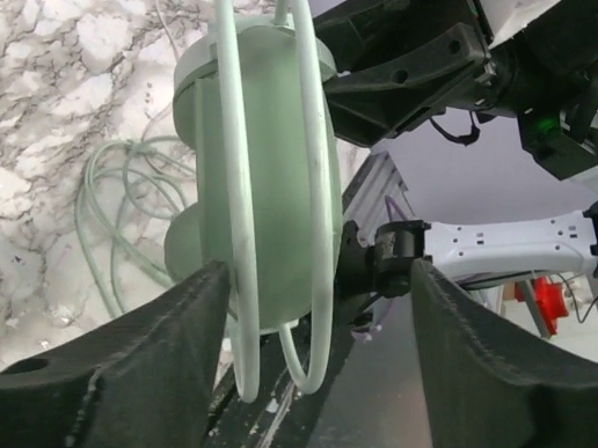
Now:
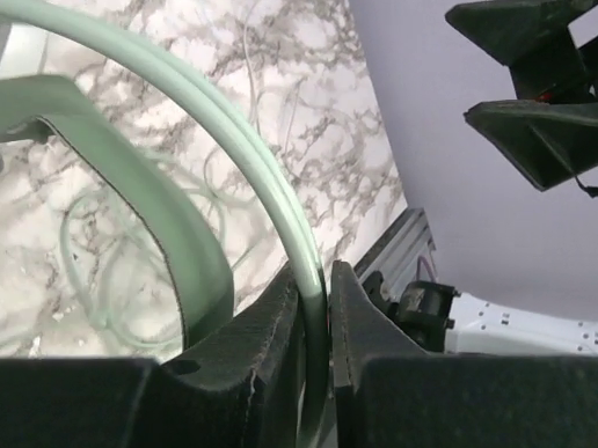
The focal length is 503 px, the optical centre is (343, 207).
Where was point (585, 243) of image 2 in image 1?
hidden
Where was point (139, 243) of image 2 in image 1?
[90, 234]
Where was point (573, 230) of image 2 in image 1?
hidden
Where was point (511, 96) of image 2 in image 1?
hidden
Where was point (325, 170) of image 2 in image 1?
hidden
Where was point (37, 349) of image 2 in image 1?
out of view
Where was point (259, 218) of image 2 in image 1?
hidden
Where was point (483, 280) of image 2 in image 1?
[461, 210]
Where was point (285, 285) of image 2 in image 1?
on the gripper
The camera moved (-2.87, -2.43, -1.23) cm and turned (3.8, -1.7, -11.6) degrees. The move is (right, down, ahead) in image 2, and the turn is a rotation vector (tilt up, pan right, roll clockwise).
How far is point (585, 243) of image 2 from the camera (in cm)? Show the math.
In image 1: hidden, so can't triangulate
Depth ~ 83.7 cm
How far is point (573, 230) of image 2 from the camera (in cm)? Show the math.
In image 1: hidden, so can't triangulate
Depth ~ 84.0 cm
